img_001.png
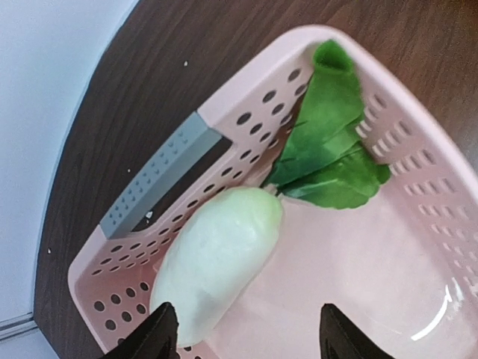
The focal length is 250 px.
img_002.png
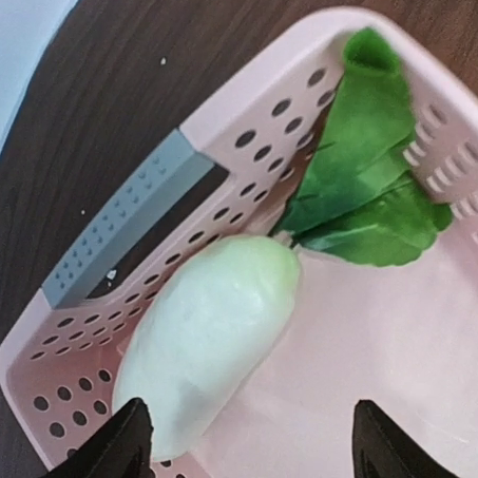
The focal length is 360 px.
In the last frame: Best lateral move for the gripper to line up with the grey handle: left.
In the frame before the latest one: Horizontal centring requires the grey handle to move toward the right.
